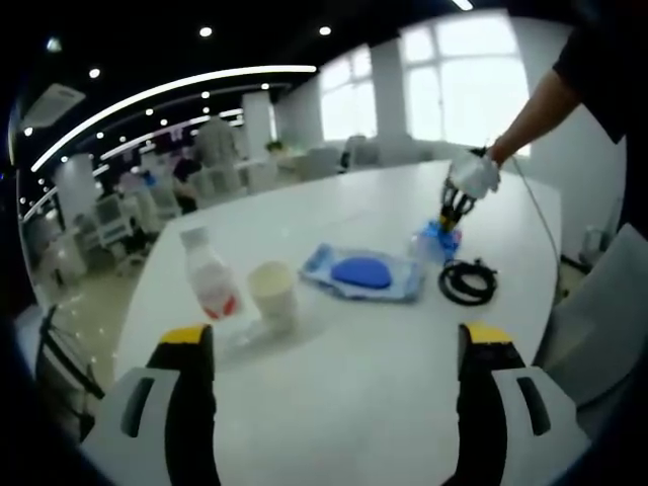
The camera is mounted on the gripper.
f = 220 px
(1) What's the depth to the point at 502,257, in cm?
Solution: approximately 37.3 cm
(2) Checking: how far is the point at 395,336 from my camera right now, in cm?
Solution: approximately 25.8 cm
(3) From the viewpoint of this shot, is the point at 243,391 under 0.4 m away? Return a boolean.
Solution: true
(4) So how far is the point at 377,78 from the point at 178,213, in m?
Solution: approximately 3.365 m
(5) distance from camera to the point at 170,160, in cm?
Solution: approximately 224.1 cm
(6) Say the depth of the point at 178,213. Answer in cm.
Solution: approximately 195.4 cm
